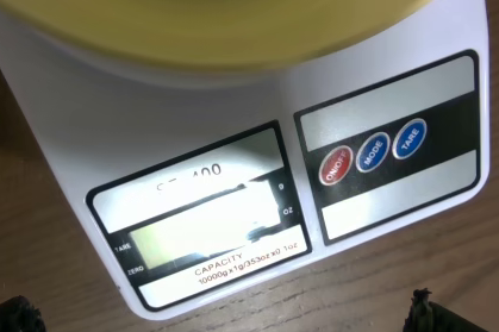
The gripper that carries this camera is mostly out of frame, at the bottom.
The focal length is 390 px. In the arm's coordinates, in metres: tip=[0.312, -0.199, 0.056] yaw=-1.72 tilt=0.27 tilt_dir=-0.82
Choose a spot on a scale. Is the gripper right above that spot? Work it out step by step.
Scale: at (229, 181)
Going straight down, the gripper lands at: (200, 249)
Offset right in the picture ≈ 0.009 m
Offset up in the picture ≈ 0.026 m
Picture right, in the arm's axes = (cos(yaw), sin(yaw)) = (cos(-1.72), sin(-1.72)) = (-0.149, -0.989)
Picture up, in the arm's axes = (-sin(yaw), cos(yaw)) = (0.989, -0.149)
Move = offset right × picture right + offset up × picture up = 0.009 × (-0.149, -0.989) + 0.026 × (0.989, -0.149) = (0.024, -0.013) m
Goal = tip + move = (0.312, -0.199) + (0.024, -0.013) = (0.336, -0.212) m
Distance to move = √(0.024² + (-0.013)²) = 0.027 m
Lined up (within 0.02 m)? 0.027 ≥ 0.02, so no
